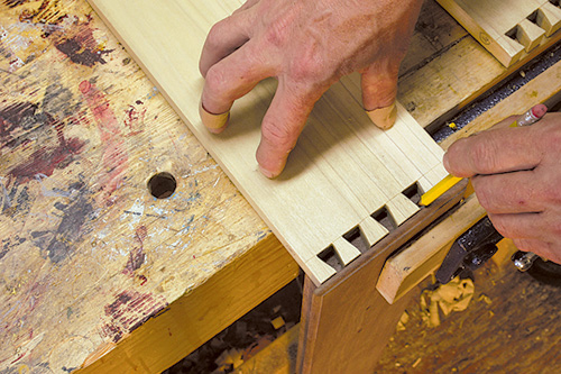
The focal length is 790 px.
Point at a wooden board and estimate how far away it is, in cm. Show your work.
Position in the image: (358, 304)
Endpoints: (309, 372), (463, 181)
Span in pixels = √((463 - 309)² + (372 - 181)²) = 245 px
Real span ≈ 16.0 cm
Distance = focal length · real span / span in pixels = 790 · 16.0 / 245 = 51.6 cm
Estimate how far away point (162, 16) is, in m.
0.48
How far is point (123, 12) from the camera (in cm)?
48.7
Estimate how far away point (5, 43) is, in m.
0.50
